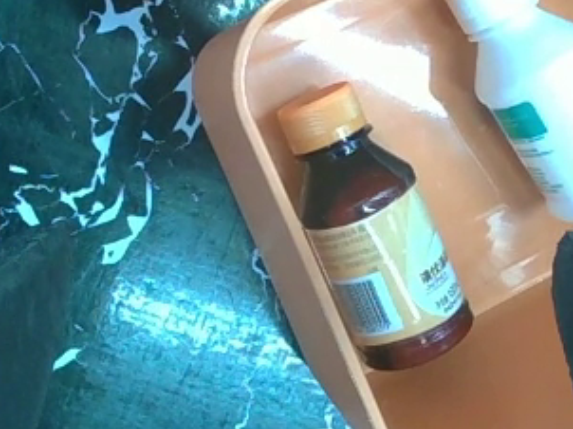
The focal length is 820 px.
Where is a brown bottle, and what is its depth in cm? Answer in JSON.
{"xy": [367, 221], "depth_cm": 27.5}
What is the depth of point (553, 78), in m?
0.29
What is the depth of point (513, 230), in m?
0.34
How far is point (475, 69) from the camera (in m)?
0.33
